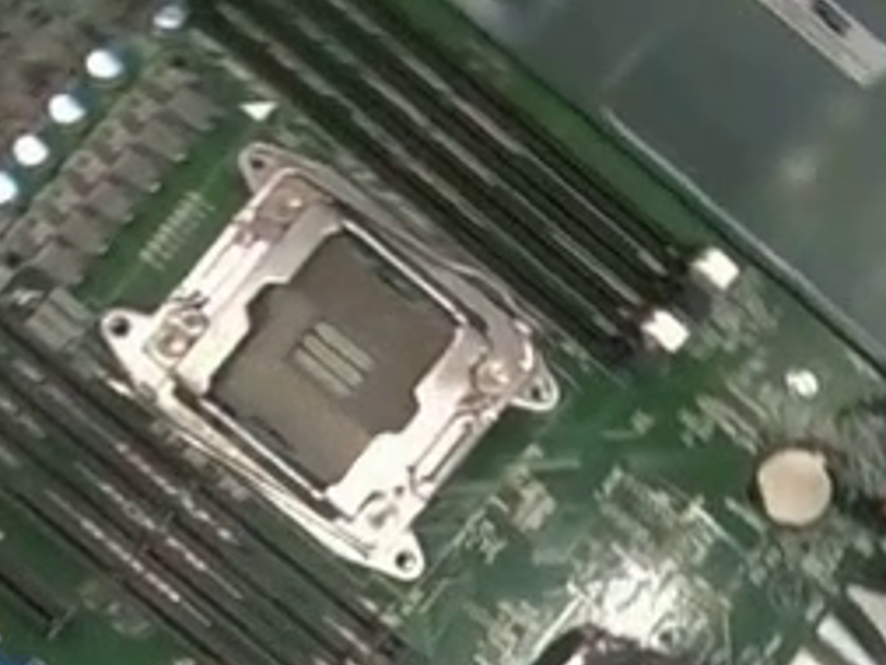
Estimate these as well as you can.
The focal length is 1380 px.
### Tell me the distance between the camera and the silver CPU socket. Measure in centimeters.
Roughly 35.5 centimetres from the viewpoint.

